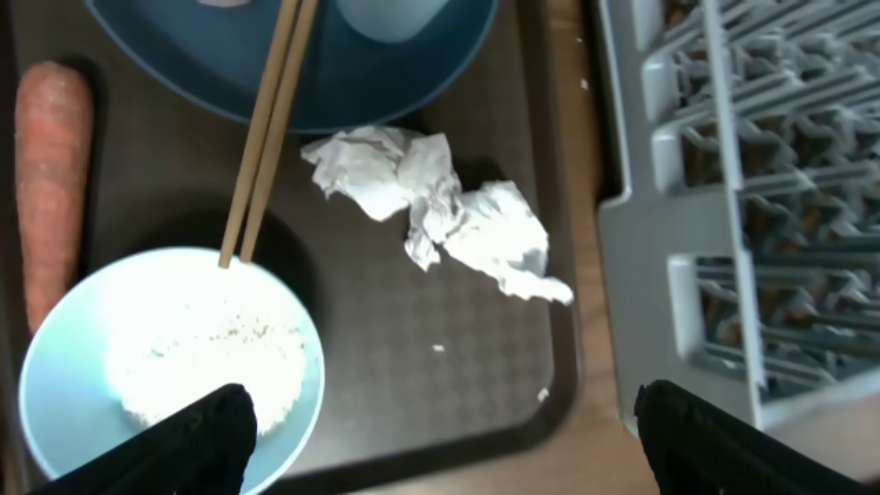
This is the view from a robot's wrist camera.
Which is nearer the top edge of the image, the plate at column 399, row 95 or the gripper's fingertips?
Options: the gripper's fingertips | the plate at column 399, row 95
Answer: the plate at column 399, row 95
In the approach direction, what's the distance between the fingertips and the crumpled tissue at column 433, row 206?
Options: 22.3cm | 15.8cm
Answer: 15.8cm
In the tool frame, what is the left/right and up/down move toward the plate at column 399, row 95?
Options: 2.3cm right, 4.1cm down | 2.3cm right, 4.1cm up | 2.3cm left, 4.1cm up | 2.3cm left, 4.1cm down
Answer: 2.3cm left, 4.1cm up
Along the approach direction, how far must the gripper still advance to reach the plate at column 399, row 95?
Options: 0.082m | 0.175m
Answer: 0.175m
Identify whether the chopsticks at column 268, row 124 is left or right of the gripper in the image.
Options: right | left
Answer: left
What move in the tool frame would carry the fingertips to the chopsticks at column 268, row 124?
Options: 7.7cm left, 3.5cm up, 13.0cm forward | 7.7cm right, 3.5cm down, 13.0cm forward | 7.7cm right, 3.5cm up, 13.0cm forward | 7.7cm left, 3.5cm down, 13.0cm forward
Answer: 7.7cm left, 3.5cm up, 13.0cm forward
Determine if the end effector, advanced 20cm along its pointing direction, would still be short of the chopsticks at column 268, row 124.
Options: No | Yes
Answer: No
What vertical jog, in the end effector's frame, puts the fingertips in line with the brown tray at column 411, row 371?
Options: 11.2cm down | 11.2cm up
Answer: 11.2cm down
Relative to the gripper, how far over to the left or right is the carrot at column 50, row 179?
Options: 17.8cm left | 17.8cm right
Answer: 17.8cm left
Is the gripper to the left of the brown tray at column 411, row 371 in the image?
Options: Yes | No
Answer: No
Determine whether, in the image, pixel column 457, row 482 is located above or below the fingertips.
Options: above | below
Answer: below
